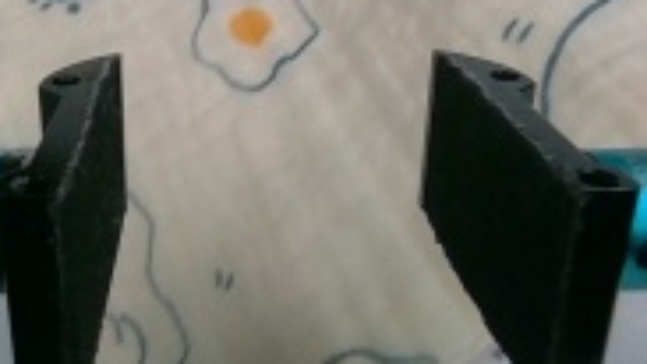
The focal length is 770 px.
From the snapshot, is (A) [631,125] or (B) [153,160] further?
(B) [153,160]

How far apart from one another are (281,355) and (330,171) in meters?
0.036

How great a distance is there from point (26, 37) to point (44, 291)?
0.399ft

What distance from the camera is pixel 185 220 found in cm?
14.8

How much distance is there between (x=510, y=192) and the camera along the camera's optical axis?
86mm

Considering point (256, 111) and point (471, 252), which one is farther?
point (256, 111)

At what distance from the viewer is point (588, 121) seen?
0.136 m

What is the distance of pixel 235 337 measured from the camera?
5.39 inches

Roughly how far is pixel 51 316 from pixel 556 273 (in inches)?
1.88

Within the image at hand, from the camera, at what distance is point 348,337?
13.6cm

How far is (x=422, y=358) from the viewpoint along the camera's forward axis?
0.439ft

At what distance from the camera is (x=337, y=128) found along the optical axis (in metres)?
0.156

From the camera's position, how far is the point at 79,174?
0.251ft

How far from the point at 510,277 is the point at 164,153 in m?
0.088

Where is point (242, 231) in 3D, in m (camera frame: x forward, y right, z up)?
(0.146, -0.016, -0.009)

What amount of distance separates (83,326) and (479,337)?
7.6 centimetres

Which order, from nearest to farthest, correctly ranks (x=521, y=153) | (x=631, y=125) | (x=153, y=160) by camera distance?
(x=521, y=153), (x=631, y=125), (x=153, y=160)

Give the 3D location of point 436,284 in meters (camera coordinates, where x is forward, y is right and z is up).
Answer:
(0.139, 0.018, -0.017)

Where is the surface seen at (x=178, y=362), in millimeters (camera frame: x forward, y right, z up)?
(135, -26, -31)

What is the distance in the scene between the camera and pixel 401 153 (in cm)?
15.2

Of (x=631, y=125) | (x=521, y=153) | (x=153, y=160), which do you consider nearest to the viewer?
(x=521, y=153)

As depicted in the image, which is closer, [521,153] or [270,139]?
[521,153]
